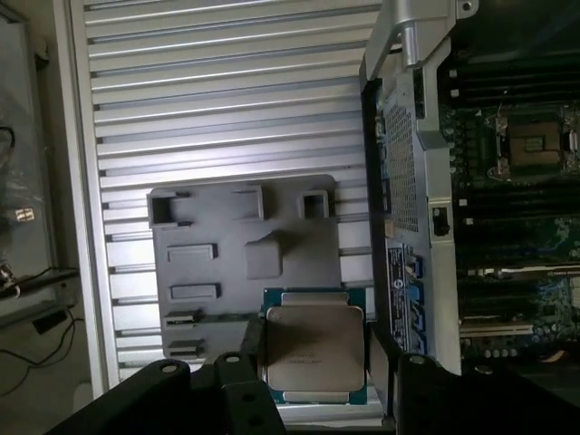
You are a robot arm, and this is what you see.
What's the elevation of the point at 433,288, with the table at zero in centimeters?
16.4
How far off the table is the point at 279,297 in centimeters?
25.9
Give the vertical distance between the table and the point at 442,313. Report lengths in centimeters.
16.4
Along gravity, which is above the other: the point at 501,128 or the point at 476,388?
point at 476,388
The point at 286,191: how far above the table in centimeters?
0.0
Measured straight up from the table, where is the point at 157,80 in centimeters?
0.0
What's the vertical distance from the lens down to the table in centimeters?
40.9
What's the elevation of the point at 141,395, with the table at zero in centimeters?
32.8
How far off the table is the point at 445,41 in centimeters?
14.9
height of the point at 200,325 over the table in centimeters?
2.5
